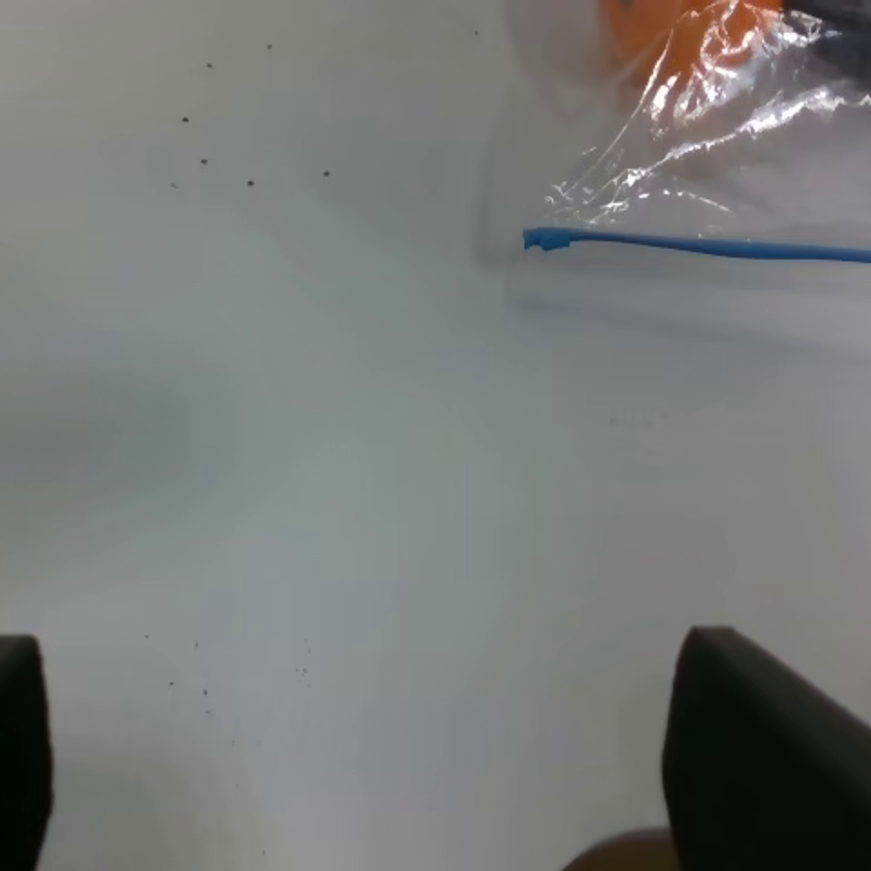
| the blue strip at <543, 236> L-R distance from jaws | 9.4 centimetres right |
| remaining TCP advance to the blue strip at <543, 236> | 38.6 centimetres |
